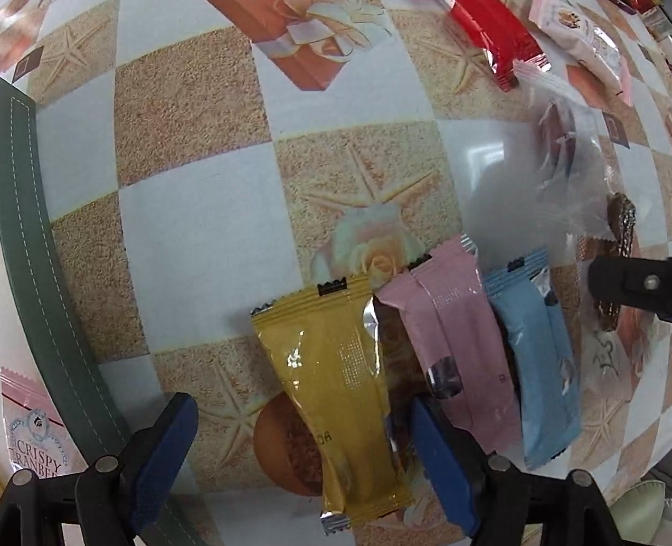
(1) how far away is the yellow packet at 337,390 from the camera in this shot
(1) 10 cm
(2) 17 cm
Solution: 1
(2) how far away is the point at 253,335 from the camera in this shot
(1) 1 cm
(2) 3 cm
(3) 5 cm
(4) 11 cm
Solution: 4
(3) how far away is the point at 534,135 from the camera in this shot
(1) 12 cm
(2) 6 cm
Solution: 1
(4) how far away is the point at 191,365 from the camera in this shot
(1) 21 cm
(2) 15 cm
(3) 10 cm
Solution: 3
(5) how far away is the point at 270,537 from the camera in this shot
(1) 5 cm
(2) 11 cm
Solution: 2
